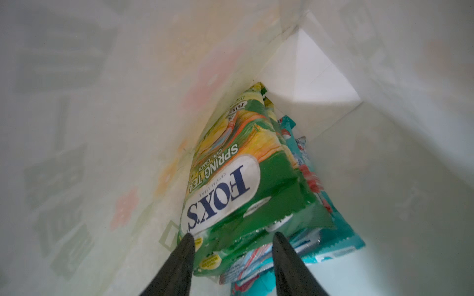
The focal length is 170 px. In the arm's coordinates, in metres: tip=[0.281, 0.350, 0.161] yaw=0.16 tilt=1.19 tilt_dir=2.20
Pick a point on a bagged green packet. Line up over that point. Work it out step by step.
Bagged green packet: pixel (231, 179)
Spot straight below the gripper: (300, 241)
Error right in the picture ≈ -0.030 m
Error up in the picture ≈ 0.048 m
Picture right, in the arm's axes = (cos(yaw), sin(yaw)) = (cos(0.16), sin(0.16)) = (0.987, 0.159)
Picture up, in the arm's axes = (-sin(yaw), cos(yaw)) = (-0.159, 0.987)
Move = error right × picture right + error up × picture up = -0.030 × (0.987, 0.159) + 0.048 × (-0.159, 0.987) = (-0.037, 0.043) m
New position = tip + move = (0.281, 0.350) + (-0.037, 0.043) = (0.244, 0.393) m
Length of the move = √((-0.037)² + 0.043²) = 0.057 m
Lined up already (within 0.02 m)? 0.057 ≥ 0.02, so no
